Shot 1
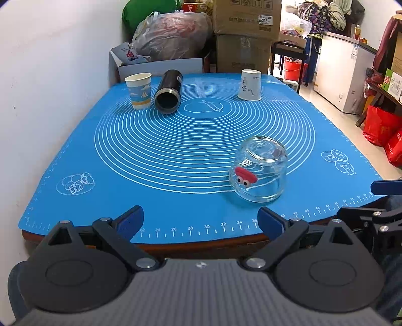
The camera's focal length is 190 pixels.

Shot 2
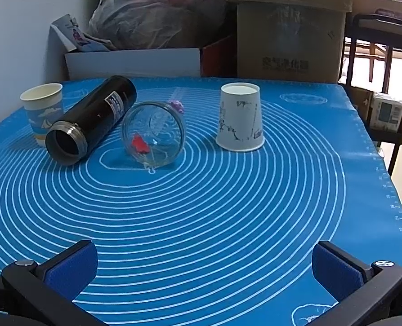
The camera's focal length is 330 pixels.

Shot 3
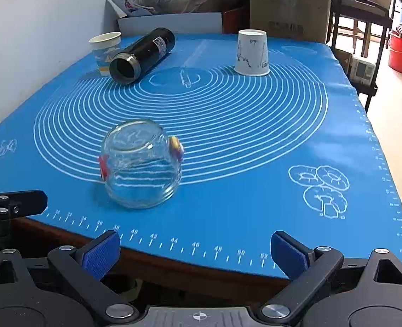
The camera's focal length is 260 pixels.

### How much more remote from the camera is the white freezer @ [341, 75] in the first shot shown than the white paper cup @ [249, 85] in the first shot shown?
Roughly 95.4 centimeters

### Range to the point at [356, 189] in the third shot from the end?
Roughly 23.9 centimeters

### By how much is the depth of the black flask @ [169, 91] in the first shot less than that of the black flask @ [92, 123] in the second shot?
5.9 centimeters

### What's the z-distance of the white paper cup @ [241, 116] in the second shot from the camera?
Roughly 43.2 centimeters

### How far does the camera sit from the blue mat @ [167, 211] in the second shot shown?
Roughly 35.9 centimeters

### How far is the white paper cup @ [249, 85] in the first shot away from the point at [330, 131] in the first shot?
Roughly 24.5 centimeters

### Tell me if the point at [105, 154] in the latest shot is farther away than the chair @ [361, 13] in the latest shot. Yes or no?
No

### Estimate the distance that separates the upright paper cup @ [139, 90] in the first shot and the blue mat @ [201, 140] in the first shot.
Roughly 22.2 centimeters

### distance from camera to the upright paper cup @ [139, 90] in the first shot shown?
Roughly 42.3 centimeters

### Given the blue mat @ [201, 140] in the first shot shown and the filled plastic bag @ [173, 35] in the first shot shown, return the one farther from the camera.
The filled plastic bag

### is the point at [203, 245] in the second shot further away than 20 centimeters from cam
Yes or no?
Yes

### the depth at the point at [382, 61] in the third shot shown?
Roughly 184.4 centimeters

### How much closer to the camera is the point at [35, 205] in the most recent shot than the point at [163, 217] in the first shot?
5.5 centimeters

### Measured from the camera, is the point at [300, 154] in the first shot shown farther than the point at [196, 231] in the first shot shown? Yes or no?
Yes

